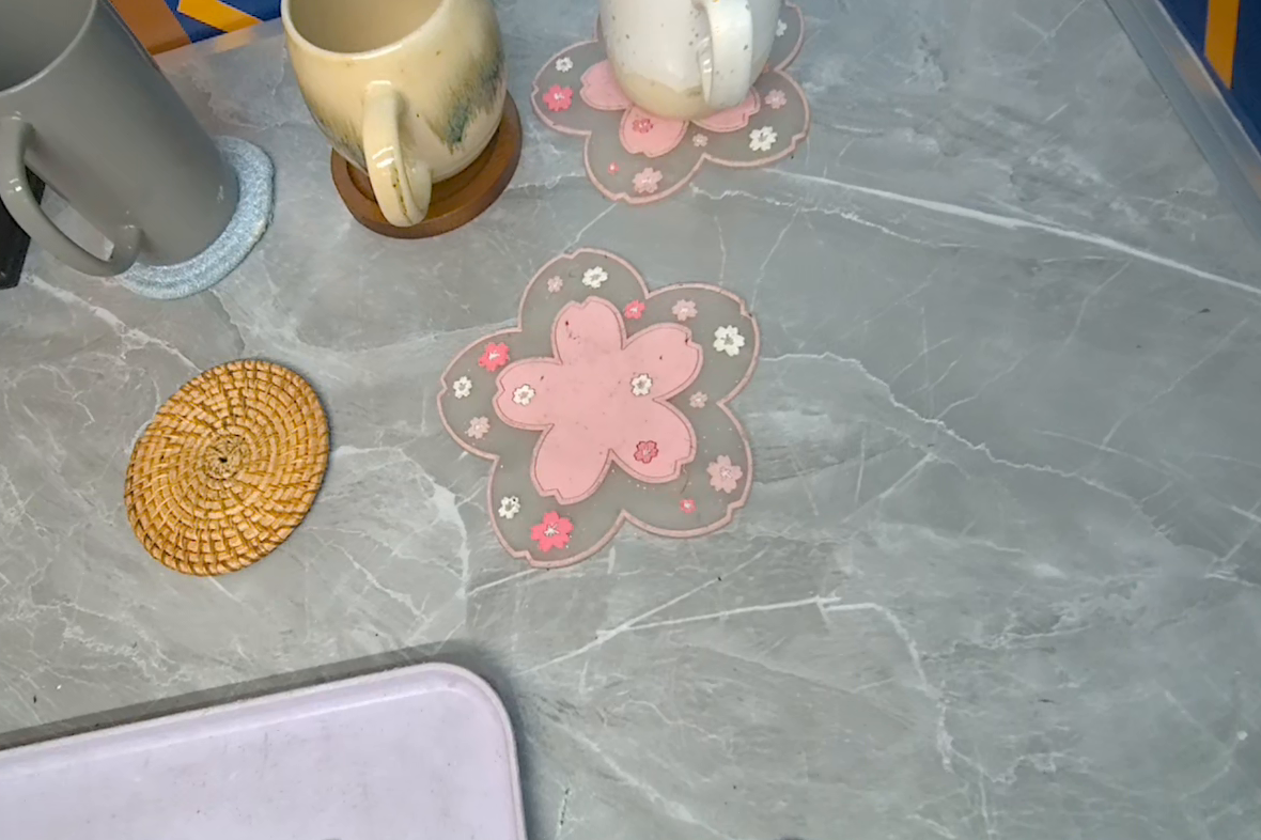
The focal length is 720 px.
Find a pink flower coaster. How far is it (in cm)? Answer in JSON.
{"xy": [593, 395], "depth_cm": 34.2}
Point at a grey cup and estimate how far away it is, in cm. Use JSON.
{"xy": [137, 169], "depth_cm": 35.8}
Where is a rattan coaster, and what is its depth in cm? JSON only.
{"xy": [230, 453], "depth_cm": 36.1}
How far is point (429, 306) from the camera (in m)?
0.38
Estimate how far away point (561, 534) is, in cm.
32.1
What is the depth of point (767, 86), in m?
0.39
